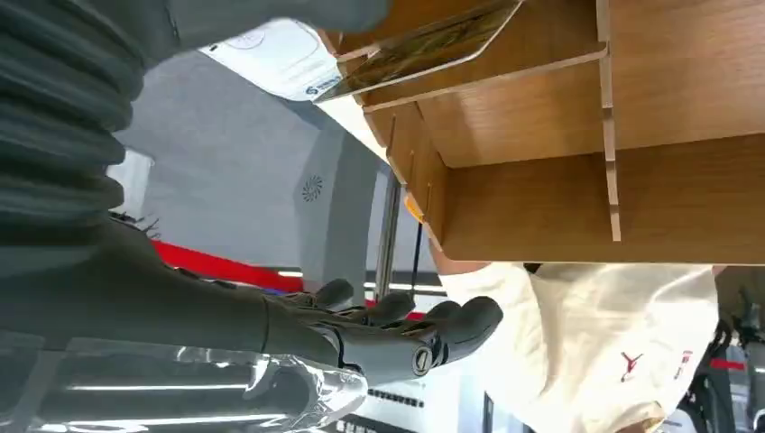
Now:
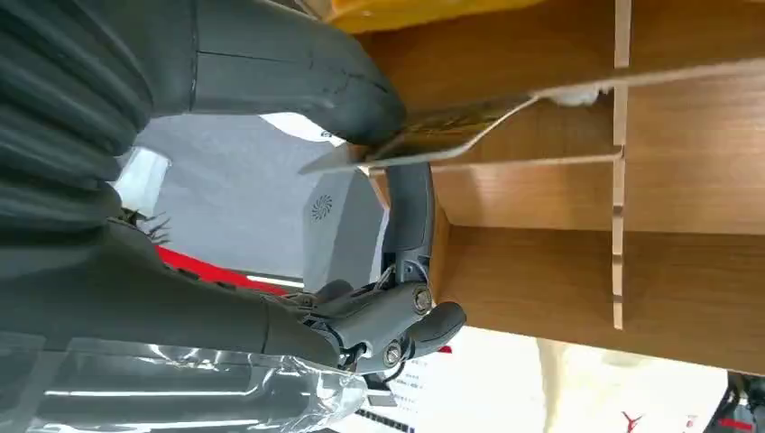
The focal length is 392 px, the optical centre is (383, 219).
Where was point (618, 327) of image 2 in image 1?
[617, 239]
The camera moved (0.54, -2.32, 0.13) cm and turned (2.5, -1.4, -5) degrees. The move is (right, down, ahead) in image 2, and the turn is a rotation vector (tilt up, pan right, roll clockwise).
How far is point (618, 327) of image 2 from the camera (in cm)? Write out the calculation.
In image 1: (617, 239)
Lens distortion: small
Corrected for the turn = (617, 239) rotated by (-2.5, 1.4, 5) degrees = (628, 278)
Disparity in y = 278 - 327 = -49 px
Pixels from centre = 278 - 219 = 59 px
Depth = (focal length · move down - pixels from centre · move ahead) / disparity = (392 · (-2.32) - 59 · 0.13) / (-49) = (-909.44 - 7.67) / (-49) = -917.11 / (-49) = 18.7 cm
